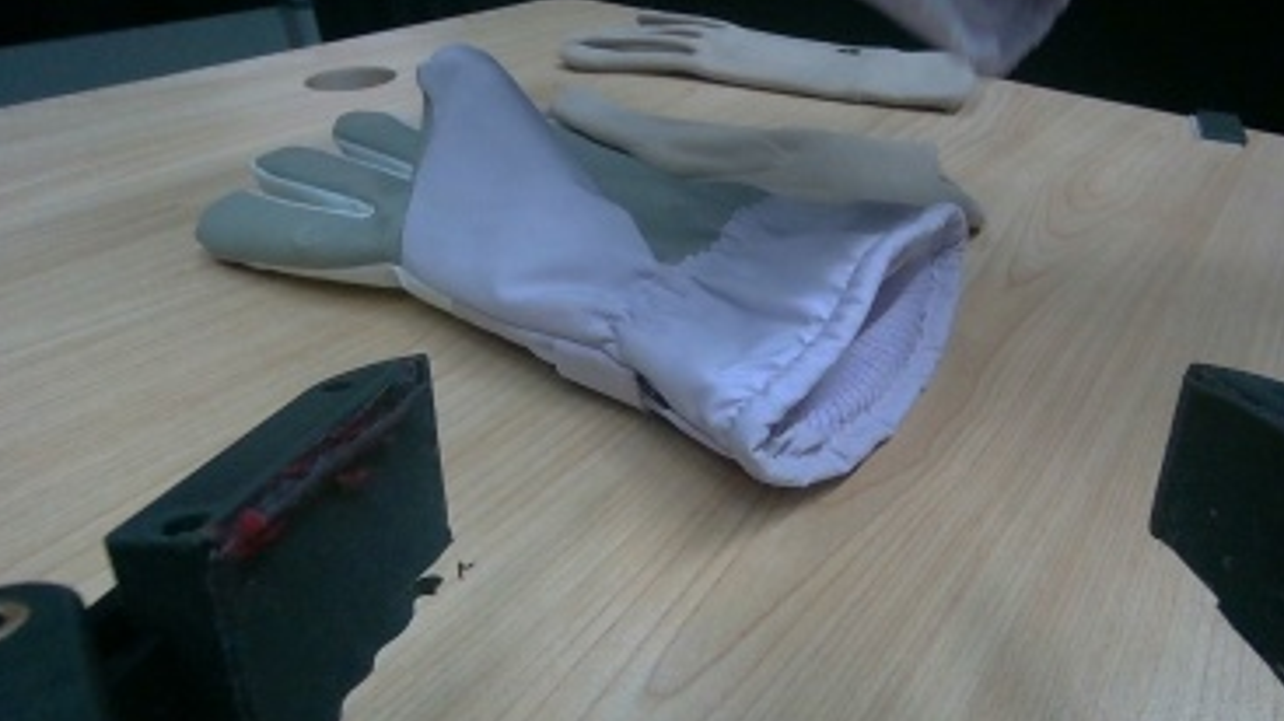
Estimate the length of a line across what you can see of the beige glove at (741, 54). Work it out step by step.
Real span ≈ 24.2 cm
Endpoints: (583, 36), (973, 82)
Span in the image = sqrt((973 - 583)^2 + (82 - 36)^2) = 393 px
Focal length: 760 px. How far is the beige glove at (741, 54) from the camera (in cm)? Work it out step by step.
Depth = focal length * real span / span in the image = 760 * 24.2 / 393 = 46.8 cm
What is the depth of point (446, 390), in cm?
20.8
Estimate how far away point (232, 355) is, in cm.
21.8
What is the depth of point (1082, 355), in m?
0.23
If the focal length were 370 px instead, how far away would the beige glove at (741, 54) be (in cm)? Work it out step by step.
Depth = focal length * real span / span in the image = 370 * 24.2 / 393 = 22.8 cm
